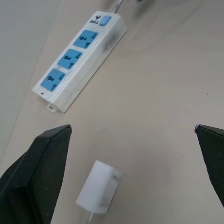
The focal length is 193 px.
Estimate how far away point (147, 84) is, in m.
0.251
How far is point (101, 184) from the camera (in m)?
0.191
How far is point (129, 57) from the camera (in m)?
0.281
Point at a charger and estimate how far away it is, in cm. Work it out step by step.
Position in the image: (99, 186)
Edge pixels: (88, 211), (110, 166)
Size in pixels = sqrt((110 - 88)^2 + (211 - 166)^2) = 50 px
Real size: about 4.7 cm
Distance from the camera = focal length * real size / size in pixels = 193 * 4.7 / 50 = 18.1 cm
